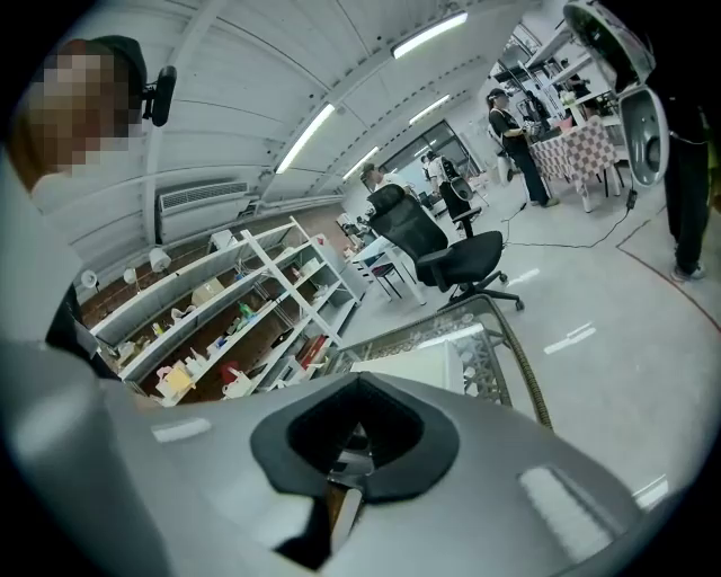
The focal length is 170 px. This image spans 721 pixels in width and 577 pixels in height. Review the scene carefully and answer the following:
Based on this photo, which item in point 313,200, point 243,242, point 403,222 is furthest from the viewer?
point 313,200

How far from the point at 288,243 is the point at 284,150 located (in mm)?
1684

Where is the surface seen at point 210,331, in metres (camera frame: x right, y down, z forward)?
(-1.839, 0.503, 1.666)

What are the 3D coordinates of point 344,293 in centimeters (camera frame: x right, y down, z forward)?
(-30.1, 5.2, 317.7)

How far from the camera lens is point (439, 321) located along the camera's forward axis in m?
0.46

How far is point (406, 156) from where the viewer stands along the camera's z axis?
412.8 centimetres

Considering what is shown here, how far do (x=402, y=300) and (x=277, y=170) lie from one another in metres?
2.52

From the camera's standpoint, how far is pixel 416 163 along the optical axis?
419.9cm

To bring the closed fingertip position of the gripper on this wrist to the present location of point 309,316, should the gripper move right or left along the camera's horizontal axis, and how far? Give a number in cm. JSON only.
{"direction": "left", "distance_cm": 65.8}

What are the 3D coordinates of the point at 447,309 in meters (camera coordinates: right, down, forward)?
(0.257, 0.054, 0.467)

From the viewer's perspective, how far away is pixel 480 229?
221.2 cm

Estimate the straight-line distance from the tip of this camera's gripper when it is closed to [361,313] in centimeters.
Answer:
262.4

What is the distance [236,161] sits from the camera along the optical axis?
1673 millimetres

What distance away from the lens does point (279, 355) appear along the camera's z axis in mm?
1610

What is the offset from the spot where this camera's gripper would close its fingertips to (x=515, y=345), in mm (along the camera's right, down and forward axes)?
(301, 51, 143)

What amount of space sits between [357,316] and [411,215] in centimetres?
186.7

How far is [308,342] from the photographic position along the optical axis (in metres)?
2.43

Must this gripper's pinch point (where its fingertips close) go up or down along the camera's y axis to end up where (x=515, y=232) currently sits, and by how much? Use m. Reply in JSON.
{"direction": "up", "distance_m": 0.728}

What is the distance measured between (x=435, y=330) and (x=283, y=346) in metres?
1.74

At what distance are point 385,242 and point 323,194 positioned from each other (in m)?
4.12

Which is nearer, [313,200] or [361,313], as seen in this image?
[361,313]

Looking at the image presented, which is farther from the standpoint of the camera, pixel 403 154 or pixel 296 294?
pixel 403 154

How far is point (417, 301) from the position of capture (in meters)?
1.91

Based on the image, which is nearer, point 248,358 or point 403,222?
point 403,222

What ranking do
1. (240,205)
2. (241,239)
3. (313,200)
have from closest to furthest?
(240,205), (241,239), (313,200)

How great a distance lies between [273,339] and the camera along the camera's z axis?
2293 mm

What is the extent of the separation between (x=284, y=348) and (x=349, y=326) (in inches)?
44.35
